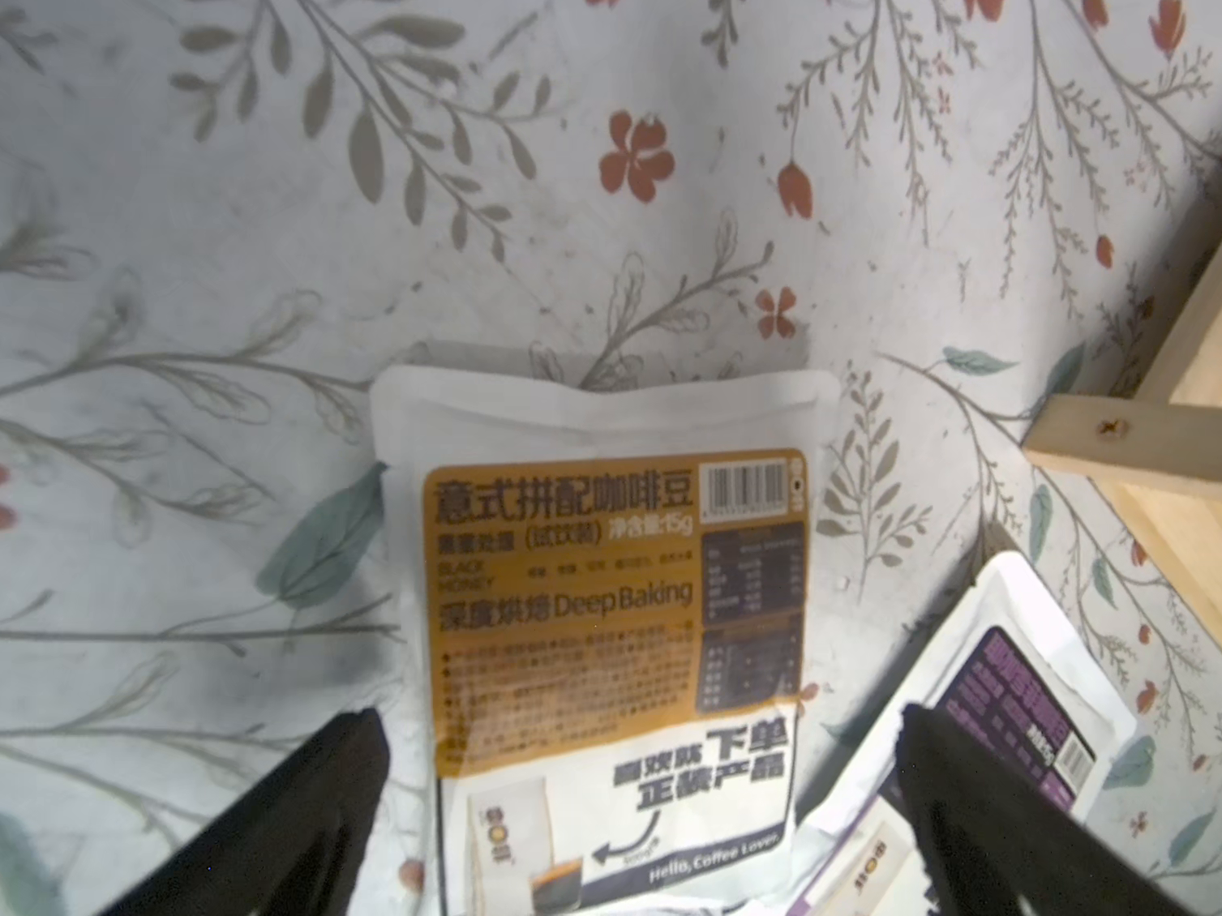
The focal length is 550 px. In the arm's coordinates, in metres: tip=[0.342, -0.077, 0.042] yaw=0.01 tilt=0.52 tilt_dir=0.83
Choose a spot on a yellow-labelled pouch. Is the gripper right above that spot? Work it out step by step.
Yellow-labelled pouch: at (615, 584)
Spot straight below the gripper: (607, 692)
Gap right in the picture: about 0.001 m
Gap up in the picture: about 0.021 m
Picture right, in the arm's axes = (cos(yaw), sin(yaw)) = (cos(0.01), sin(0.01)) = (1.000, 0.010)
Picture up, in the arm's axes = (-sin(yaw), cos(yaw)) = (-0.010, 1.000)
Move = gap right * picture right + gap up * picture up = 0.001 * (1.000, 0.010) + 0.021 * (-0.010, 1.000) = (0.001, 0.021) m
Goal = tip + move = (0.342, -0.077) + (0.001, 0.021) = (0.343, -0.056) m
Length of the move = sqrt(0.001^2 + 0.021^2) = 0.021 m
Lined up (within 0.02 m)? 0.021 >= 0.02, so no
